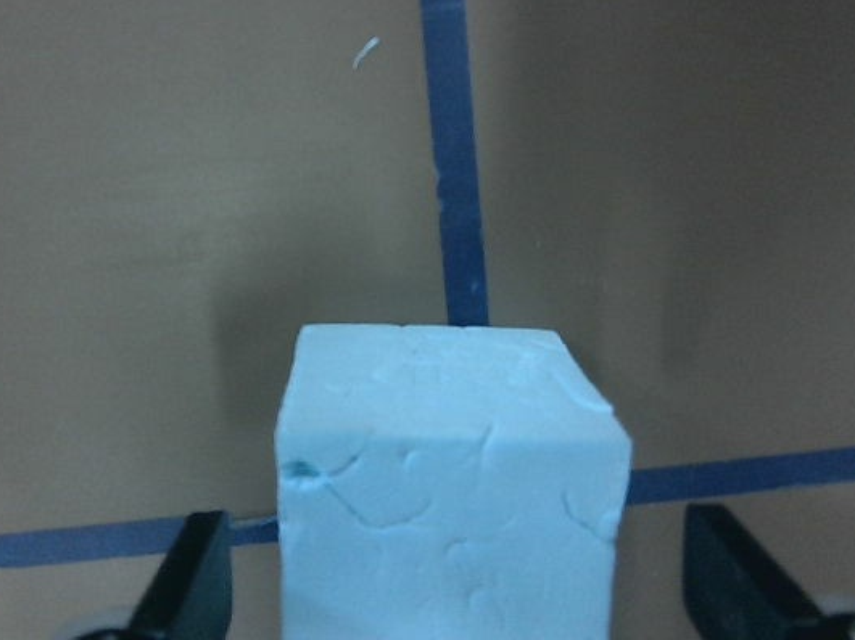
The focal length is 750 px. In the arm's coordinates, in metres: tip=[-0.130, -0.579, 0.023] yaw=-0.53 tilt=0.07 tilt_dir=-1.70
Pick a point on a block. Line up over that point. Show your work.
Block: pixel (450, 488)
Where the gripper would land: (451, 524)
Offset right in the image ≈ -0.004 m
Offset up in the image ≈ 0.026 m
Image right, in the arm's axes = (cos(yaw), sin(yaw)) = (cos(-0.53), sin(-0.53)) = (0.863, -0.506)
Image up, in the arm's axes = (-sin(yaw), cos(yaw)) = (0.506, 0.863)
Move = offset right * image right + offset up * image up = -0.004 * (0.863, -0.506) + 0.026 * (0.506, 0.863) = (0.010, 0.024) m
Target = tip + move = (-0.130, -0.579) + (0.010, 0.024) = (-0.120, -0.555) m
Length of the move = sqrt(0.010^2 + 0.024^2) = 0.026 m
Already lined up (within 0.02 m)? 0.026 >= 0.02, so no
